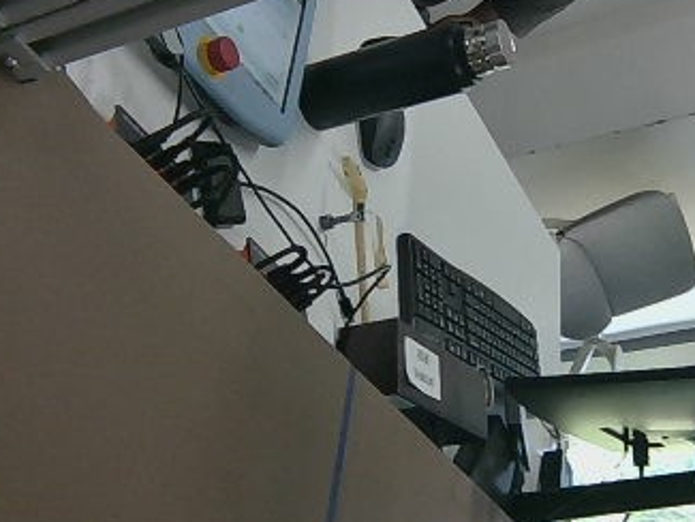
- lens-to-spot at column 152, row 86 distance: 83.5 centimeters.
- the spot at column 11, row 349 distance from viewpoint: 52.6 centimeters.
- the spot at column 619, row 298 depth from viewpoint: 252.5 centimeters.
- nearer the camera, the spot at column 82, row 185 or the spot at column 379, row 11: The spot at column 82, row 185.
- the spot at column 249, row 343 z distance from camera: 70.9 centimeters.
